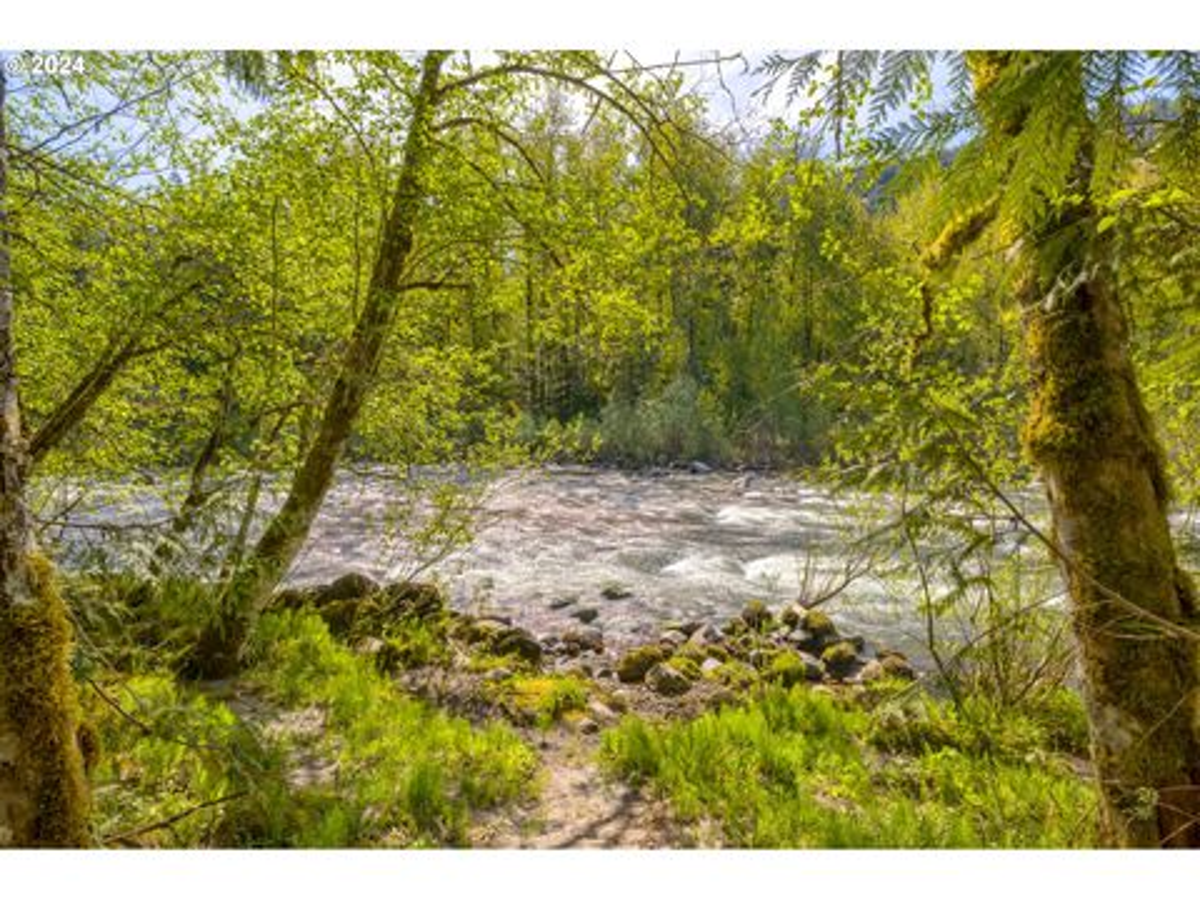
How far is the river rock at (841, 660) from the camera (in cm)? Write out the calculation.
Endpoints: (819, 659), (858, 659)
Real span ≈ 29.1 cm
Apparent span = 858 - 819 = 39 px
Focal length ≈ 710 px
Distance from the camera = focal length × real span / apparent span = 710 × 29.1 / 39 = 529.8 cm
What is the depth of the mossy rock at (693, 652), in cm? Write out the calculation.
Endpoints: (672, 655), (720, 663)
Real span ≈ 35.8 cm
Apparent span = √((720 - 672)² + (663 - 655)²) = 49 px
Distance from the camera = focal length × real span / apparent span = 710 × 35.8 / 49 = 518.7 cm
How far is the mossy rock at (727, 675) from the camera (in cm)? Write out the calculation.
Endpoints: (704, 667), (758, 679)
Real span ≈ 37.7 cm
Apparent span = √((758 - 704)² + (679 - 667)²) = 55 px
Distance from the camera = focal length × real span / apparent span = 710 × 37.7 / 55 = 486.7 cm
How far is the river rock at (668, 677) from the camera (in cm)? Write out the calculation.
Endpoints: (650, 669), (687, 691)
Real span ≈ 28.6 cm
Apparent span = √((687 - 650)² + (691 - 669)²) = 43 px
Distance from the camera = focal length × real span / apparent span = 710 × 28.6 / 43 = 472.2 cm
